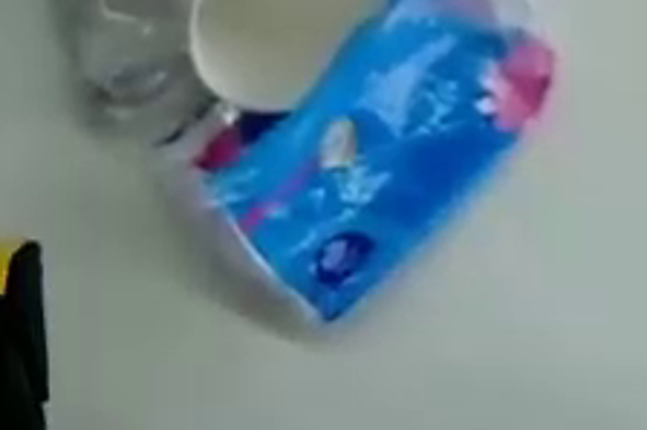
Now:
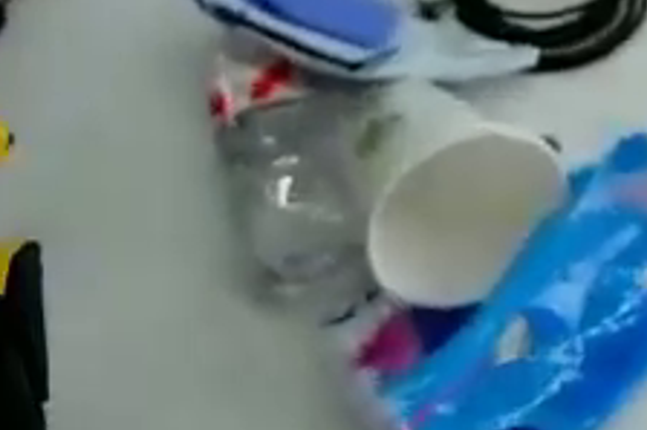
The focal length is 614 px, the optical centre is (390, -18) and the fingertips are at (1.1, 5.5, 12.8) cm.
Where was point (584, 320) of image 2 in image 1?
[407, 125]
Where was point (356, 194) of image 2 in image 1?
[180, 1]
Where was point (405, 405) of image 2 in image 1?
[233, 200]
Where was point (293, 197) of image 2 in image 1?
[113, 3]
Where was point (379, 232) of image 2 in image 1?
[200, 28]
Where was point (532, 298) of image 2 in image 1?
[355, 100]
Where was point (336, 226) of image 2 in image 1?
[164, 39]
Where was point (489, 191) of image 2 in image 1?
out of view
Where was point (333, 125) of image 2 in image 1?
out of view
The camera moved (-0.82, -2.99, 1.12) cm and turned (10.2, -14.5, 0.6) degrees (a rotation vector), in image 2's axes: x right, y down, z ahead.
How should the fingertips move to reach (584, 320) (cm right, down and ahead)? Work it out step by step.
In image 1: (407, 125)
Lens distortion: too large to triangulate
Estimated depth ~ 17.1 cm
Right of the camera ~ 6.3 cm
Down from the camera ~ 11.1 cm
Offset = (right, down, depth) - fingertips = (6.3, 11.1, 17.1) - (1.1, 5.5, 12.8) = (5.2, 5.6, 4.3) cm
Would closing now pinch that exact spot? no
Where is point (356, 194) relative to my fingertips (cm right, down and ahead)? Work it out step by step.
In image 1: (180, 1)
Lens distortion: too large to triangulate
Estimated depth ~ 20.6 cm
Right of the camera ~ -1.2 cm
Down from the camera ~ 7.5 cm
Offset = (right, down, depth) - fingertips = (-1.2, 7.5, 20.6) - (1.1, 5.5, 12.8) = (-2.3, 2.0, 7.8) cm
Would closing now pinch that exact spot? no
